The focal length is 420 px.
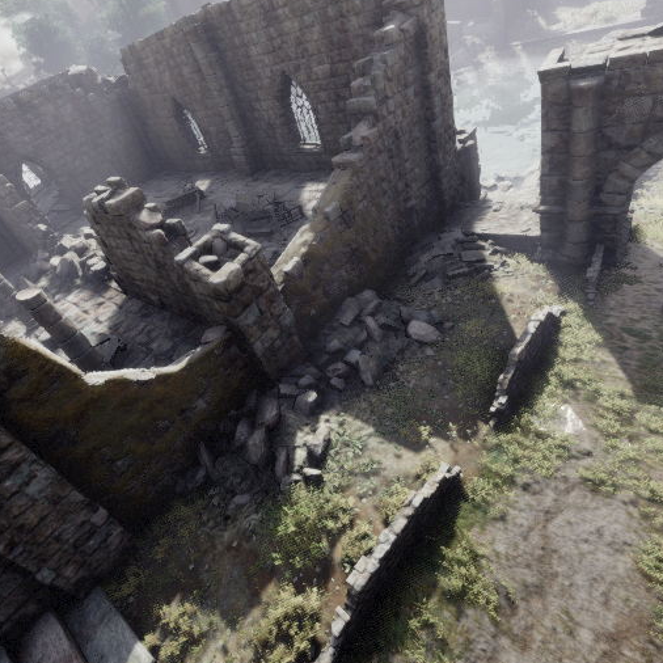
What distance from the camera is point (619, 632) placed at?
604 cm

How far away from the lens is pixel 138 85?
72.1 ft

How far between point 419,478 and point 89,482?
6267mm

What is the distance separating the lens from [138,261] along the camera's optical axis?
11.5 metres

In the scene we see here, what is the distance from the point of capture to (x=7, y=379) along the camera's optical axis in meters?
6.37

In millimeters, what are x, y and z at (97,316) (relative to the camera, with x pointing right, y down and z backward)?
(-8151, -551, -14178)

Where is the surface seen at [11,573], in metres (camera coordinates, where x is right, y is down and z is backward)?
(-5.49, 4.11, -7.17)

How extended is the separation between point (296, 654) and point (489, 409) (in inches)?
223

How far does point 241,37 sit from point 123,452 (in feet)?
53.0

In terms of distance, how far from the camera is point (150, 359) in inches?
452

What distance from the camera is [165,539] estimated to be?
8.72 m

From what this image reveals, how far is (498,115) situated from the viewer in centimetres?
3124

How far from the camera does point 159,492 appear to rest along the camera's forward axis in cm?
913

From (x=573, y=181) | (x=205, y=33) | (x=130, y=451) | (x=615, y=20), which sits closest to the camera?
(x=130, y=451)

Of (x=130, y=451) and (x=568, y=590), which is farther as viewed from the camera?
(x=130, y=451)

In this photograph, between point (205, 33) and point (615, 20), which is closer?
point (205, 33)

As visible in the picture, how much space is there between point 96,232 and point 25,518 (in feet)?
26.7

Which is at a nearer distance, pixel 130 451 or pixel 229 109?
pixel 130 451

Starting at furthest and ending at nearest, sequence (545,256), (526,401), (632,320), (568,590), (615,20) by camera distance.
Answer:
(615,20), (545,256), (632,320), (526,401), (568,590)

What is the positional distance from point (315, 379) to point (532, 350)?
516 cm

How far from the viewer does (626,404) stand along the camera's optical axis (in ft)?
28.1

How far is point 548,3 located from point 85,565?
178ft

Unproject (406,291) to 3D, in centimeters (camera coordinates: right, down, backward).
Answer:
(240, -133, -1358)
